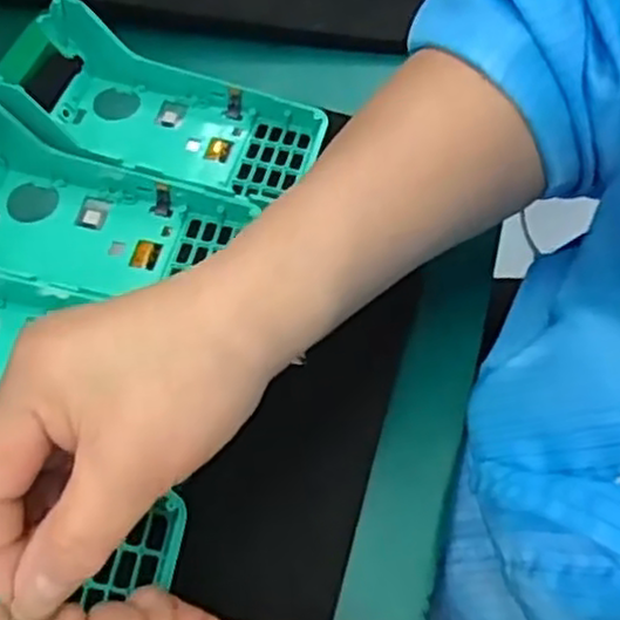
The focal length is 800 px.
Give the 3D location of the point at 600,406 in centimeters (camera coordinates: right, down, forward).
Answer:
(8.4, 2.7, 24.8)

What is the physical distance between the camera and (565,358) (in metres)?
0.277

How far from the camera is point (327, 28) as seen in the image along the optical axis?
49.5 centimetres

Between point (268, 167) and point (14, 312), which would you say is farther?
point (268, 167)

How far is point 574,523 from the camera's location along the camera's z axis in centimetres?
21.4

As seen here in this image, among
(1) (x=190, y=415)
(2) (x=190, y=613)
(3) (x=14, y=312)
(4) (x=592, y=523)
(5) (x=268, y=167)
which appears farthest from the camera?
(5) (x=268, y=167)

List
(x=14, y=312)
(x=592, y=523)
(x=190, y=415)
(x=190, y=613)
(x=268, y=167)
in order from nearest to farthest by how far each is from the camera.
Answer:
(x=592, y=523)
(x=190, y=415)
(x=190, y=613)
(x=14, y=312)
(x=268, y=167)

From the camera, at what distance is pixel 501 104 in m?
0.303

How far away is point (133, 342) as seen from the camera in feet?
0.780

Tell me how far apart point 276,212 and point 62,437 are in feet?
0.334

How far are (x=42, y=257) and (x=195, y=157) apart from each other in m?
0.101

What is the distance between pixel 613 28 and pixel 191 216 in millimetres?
218

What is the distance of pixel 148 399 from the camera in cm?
23.0

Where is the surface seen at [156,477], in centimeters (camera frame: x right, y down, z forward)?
(-4.4, 4.7, 23.5)

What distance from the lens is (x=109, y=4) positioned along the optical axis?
0.477m

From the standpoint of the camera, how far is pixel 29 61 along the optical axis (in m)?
0.456

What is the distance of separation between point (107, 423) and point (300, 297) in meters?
0.071

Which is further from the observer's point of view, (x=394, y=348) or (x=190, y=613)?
(x=394, y=348)

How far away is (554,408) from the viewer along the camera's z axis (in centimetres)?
26.1

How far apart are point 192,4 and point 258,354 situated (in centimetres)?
32.2

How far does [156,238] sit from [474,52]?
18.6 centimetres

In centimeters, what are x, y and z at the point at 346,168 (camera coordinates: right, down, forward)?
(1.3, -5.1, 28.6)

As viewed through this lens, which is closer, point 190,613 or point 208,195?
point 190,613
